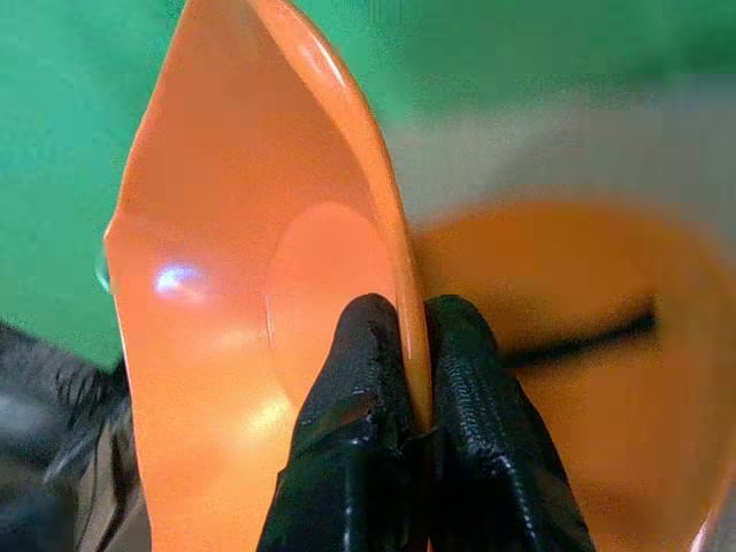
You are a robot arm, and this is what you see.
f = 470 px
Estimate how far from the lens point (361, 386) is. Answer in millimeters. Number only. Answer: 64
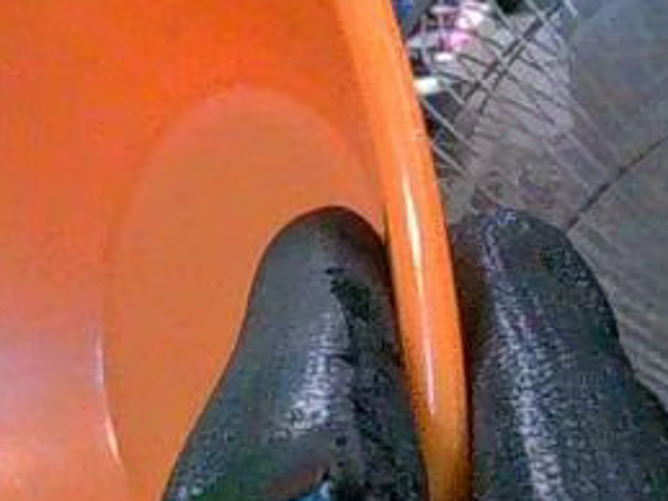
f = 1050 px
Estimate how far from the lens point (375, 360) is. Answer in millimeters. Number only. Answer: 70
